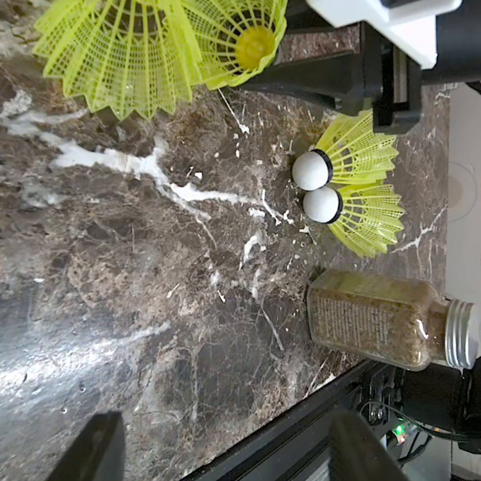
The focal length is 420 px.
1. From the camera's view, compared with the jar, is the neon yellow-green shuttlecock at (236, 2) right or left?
Left.
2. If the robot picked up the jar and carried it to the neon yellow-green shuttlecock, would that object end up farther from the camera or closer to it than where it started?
Closer.
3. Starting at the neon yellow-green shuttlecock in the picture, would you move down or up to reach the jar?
Down.
